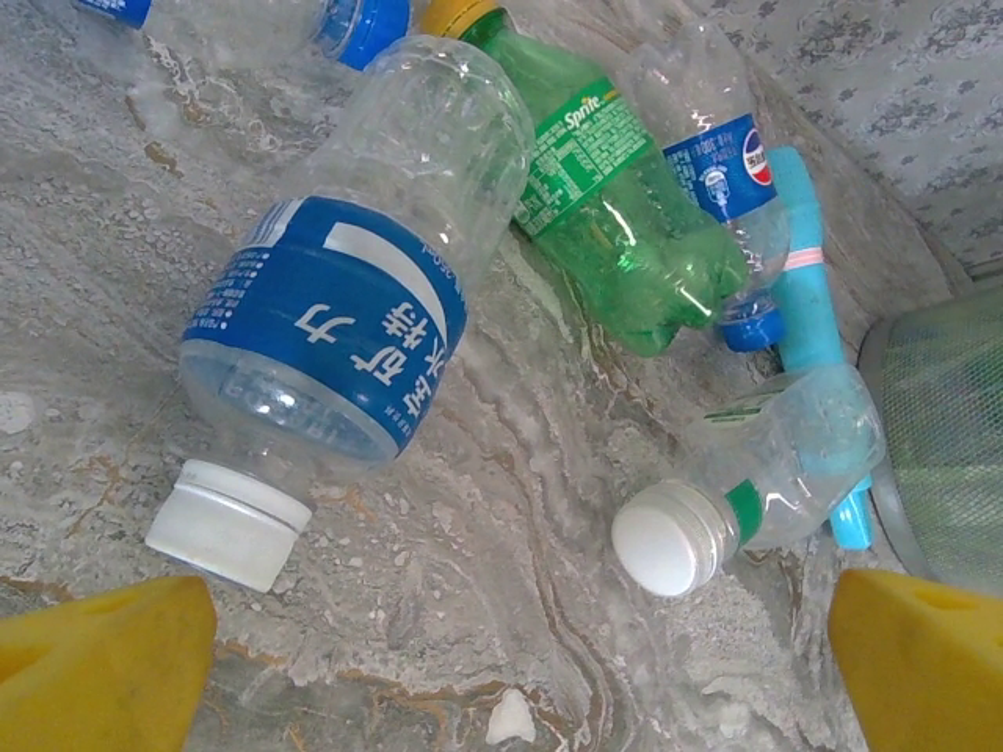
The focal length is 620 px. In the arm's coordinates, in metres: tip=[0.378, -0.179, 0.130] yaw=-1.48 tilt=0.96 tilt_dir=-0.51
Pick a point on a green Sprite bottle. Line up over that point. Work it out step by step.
Green Sprite bottle: pixel (619, 220)
Going straight down, the gripper lands at: (276, 585)
Error right in the picture ≈ 0.093 m
Error up in the picture ≈ 0.127 m
Picture right, in the arm's axes = (cos(yaw), sin(yaw)) = (cos(-1.48), sin(-1.48)) = (0.091, -0.996)
Picture up, in the arm's axes = (-sin(yaw), cos(yaw)) = (0.996, 0.091)
Move = error right · picture right + error up · picture up = 0.093 · (0.091, -0.996) + 0.127 · (0.996, 0.091) = (0.135, -0.081) m
Goal = tip + move = (0.378, -0.179) + (0.135, -0.081) = (0.513, -0.260) m
Length of the move = √(0.135² + (-0.081)²) = 0.157 m
Lined up before moving (within 0.02 m)? 0.157 ≥ 0.02, so no
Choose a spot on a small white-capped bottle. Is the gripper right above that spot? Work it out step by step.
Small white-capped bottle: pixel (753, 478)
Going straight down, the gripper lands at: (276, 585)
Error right in the picture ≈ 0.169 m
Error up in the picture ≈ 0.039 m
Picture right, in the arm's axes = (cos(yaw), sin(yaw)) = (cos(-1.48), sin(-1.48)) = (0.091, -0.996)
Picture up, in the arm's axes = (-sin(yaw), cos(yaw)) = (0.996, 0.091)
Move = error right · picture right + error up · picture up = 0.169 · (0.091, -0.996) + 0.039 · (0.996, 0.091) = (0.054, -0.165) m
Goal = tip + move = (0.378, -0.179) + (0.054, -0.165) = (0.432, -0.344) m
Length of the move = √(0.054² + (-0.165)²) = 0.174 m
Lined up (within 0.02 m)? 0.174 ≥ 0.02, so no
